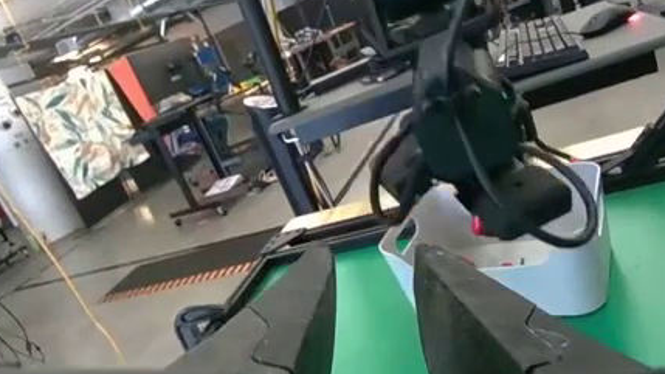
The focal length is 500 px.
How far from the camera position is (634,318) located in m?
0.39

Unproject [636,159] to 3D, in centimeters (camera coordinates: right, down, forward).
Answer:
(33.6, -3.1, 55.3)

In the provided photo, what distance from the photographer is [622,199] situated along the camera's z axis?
55.0 centimetres

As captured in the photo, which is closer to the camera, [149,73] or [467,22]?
[467,22]

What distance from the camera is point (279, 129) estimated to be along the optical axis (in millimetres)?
1105

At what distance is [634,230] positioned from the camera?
0.49 m

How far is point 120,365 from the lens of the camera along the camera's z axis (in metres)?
2.59

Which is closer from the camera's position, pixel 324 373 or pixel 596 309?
pixel 324 373

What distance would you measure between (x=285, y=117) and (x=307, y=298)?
1071 millimetres

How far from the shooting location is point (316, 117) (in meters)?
1.06

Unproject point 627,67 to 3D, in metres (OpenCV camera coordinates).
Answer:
(0.503, -0.204, 0.850)

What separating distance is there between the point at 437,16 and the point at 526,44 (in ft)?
2.61

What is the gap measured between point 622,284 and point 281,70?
0.84 meters

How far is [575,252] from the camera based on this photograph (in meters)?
0.38

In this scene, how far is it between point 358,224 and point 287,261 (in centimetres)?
12.3

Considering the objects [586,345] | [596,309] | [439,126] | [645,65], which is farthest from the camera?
[645,65]

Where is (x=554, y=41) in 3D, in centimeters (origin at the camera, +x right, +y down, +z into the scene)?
(43.2, -28.4, 97.1)

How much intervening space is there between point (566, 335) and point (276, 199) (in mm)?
4081

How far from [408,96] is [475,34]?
2.146 feet

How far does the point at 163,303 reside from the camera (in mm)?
3103

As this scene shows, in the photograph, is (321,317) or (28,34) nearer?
(321,317)

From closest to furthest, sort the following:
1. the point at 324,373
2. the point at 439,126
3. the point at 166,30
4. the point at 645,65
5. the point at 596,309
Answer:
1. the point at 324,373
2. the point at 439,126
3. the point at 596,309
4. the point at 645,65
5. the point at 166,30

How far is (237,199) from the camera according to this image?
14.959 feet
